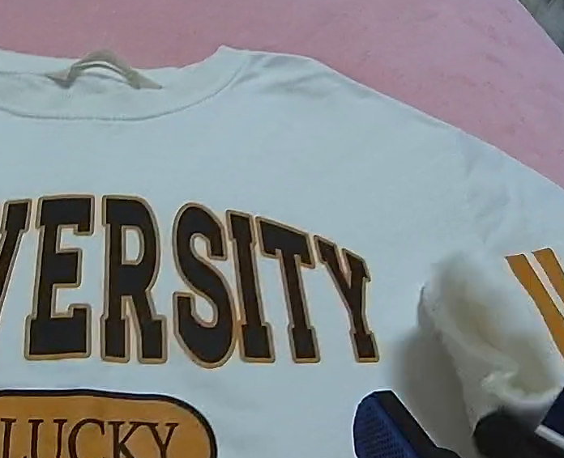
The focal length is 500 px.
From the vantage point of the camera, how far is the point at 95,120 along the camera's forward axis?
0.848ft

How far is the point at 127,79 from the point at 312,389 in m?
0.210

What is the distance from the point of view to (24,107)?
0.820 ft

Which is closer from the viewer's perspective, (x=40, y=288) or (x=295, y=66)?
(x=40, y=288)

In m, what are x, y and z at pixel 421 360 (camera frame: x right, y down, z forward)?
(0.068, 0.060, 0.225)

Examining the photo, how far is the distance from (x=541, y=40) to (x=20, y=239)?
0.664 meters

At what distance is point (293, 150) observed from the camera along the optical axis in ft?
0.933

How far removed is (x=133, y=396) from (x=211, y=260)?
7.2 cm

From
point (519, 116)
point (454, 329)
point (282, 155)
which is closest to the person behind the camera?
point (454, 329)

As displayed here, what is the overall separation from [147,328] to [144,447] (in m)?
0.049

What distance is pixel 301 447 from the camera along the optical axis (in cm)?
18.2

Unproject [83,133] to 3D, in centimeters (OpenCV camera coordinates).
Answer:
(-10.4, -5.2, 24.9)

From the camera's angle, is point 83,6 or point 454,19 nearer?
point 83,6

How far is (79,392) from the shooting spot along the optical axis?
167mm

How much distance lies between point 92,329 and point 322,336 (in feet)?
0.321

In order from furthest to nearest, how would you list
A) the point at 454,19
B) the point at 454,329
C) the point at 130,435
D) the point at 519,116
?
the point at 454,19 > the point at 519,116 > the point at 454,329 > the point at 130,435

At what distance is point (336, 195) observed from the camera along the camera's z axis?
0.889 ft

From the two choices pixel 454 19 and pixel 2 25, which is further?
pixel 454 19

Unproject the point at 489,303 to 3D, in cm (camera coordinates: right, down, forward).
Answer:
(9.1, 3.0, 20.0)

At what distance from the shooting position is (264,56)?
1.091 ft

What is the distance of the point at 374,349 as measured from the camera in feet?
0.720

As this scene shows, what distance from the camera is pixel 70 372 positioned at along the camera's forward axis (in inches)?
6.70

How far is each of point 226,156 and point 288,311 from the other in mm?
95
